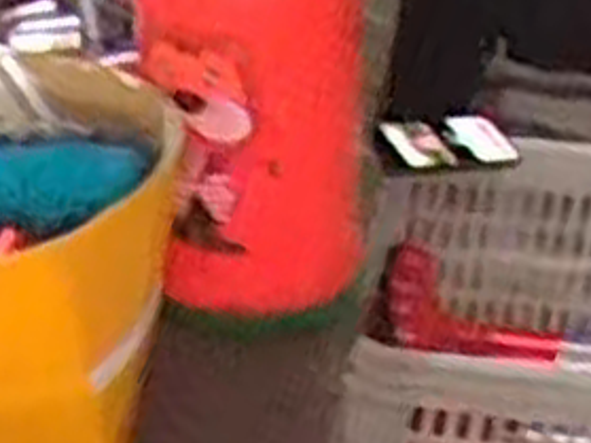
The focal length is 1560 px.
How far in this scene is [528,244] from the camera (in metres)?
1.456

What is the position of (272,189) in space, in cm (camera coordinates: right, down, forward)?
(-0.8, -1.1, 55.5)

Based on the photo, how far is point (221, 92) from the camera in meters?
0.535

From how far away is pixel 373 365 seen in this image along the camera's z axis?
3.521ft

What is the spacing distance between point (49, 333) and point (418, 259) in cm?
103.6

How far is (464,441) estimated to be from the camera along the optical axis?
3.738ft

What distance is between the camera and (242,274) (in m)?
0.570

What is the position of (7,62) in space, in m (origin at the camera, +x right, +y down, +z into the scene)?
(-0.103, -0.057, 0.552)

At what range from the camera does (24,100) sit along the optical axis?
0.557m

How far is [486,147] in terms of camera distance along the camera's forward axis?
1390 millimetres

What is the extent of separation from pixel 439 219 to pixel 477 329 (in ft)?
0.465

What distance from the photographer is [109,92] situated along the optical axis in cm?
55.1

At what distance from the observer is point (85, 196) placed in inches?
20.54

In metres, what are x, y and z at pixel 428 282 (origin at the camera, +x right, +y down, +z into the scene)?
(0.125, 0.059, 1.502)
